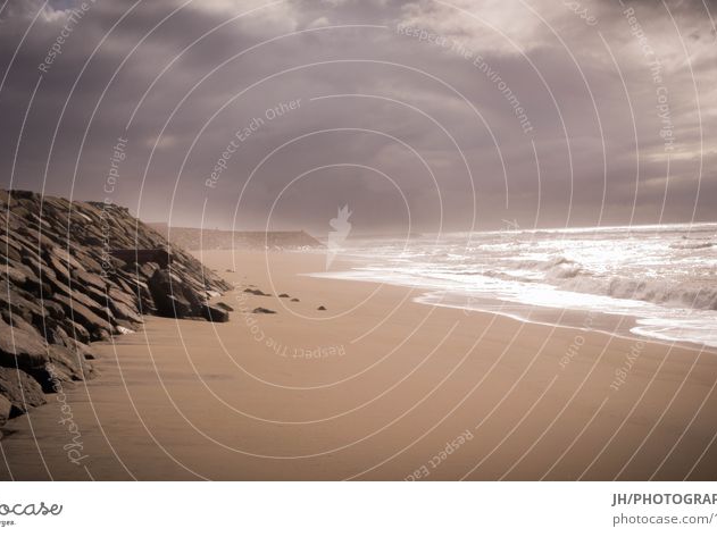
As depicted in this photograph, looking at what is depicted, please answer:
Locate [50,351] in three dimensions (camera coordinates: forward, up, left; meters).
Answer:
(7.68, -1.38, 5.11)

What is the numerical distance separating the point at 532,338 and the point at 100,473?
10726mm

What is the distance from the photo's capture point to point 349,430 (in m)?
6.91

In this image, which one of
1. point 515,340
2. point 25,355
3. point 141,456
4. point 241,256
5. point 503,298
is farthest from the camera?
point 241,256

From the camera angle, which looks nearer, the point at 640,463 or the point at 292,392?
the point at 640,463

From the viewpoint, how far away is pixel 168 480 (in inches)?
229

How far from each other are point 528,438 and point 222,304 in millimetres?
11367

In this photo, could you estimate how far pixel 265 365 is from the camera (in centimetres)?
963

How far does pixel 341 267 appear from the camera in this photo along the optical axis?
43.4 m

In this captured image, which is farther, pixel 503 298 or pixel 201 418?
pixel 503 298

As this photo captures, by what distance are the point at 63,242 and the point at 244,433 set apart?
426 inches

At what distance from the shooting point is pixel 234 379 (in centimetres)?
864

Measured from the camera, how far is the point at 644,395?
8.82m

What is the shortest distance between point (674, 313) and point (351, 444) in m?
15.2

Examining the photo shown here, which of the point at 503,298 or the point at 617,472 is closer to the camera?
the point at 617,472

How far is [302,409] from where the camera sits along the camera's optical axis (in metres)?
7.53

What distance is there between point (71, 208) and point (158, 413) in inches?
588

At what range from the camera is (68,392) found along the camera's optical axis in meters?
7.20

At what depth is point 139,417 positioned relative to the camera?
6.72 m

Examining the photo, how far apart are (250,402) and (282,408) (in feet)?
1.76

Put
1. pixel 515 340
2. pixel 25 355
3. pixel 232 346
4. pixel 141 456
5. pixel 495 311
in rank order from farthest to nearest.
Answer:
pixel 495 311, pixel 515 340, pixel 232 346, pixel 25 355, pixel 141 456

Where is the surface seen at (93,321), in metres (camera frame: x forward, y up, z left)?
(10.19, -1.17, 5.80)

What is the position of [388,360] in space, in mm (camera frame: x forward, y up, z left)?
(10657, -2053, -646)
